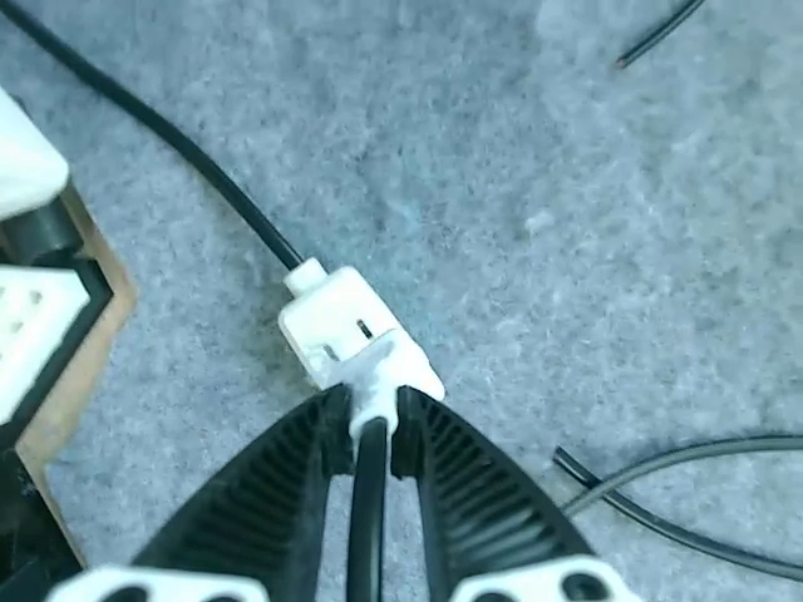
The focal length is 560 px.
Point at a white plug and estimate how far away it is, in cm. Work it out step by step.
Location: (346, 339)
Edges: (310, 374), (395, 316)
Apparent span = sqrt((395 - 310)**2 + (374 - 316)**2) = 103 px
Real span ~ 2.9 cm
Distance = focal length * real span / apparent span = 560 * 2.9 / 103 = 15.8 cm
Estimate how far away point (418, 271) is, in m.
0.182
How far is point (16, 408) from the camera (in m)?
0.174
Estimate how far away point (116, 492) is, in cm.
17.9
